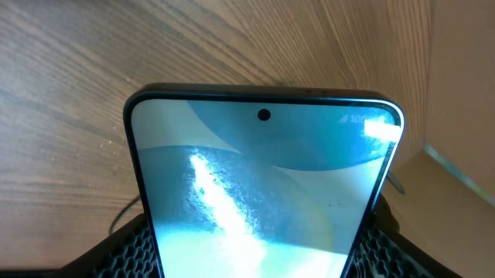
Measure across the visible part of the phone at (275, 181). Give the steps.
Real span ≈ 7.3 cm
Opposite edges: (138, 181), (383, 181)
Span in pixels = 383 − 138 = 245 px
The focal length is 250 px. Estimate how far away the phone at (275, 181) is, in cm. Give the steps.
Depth = focal length × real span ÷ span in pixels = 250 × 7.3 ÷ 245 = 7.4 cm
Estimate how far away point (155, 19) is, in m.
0.23
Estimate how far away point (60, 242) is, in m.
0.38
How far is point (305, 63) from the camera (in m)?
0.35
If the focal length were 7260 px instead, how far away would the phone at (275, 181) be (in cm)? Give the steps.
Depth = focal length × real span ÷ span in pixels = 7260 × 7.3 ÷ 245 = 216.3 cm
